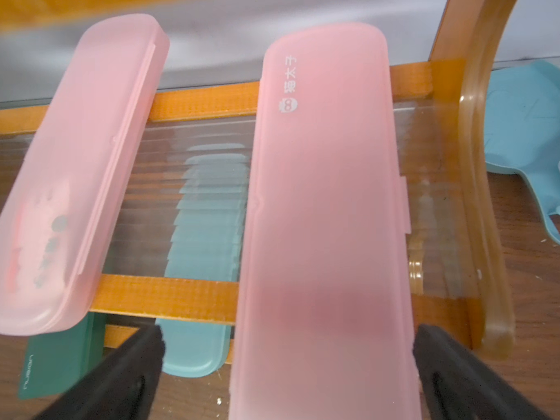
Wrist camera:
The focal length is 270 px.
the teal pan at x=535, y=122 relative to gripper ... Right: 26.4 cm, up: 1.7 cm, forward: 21.9 cm.
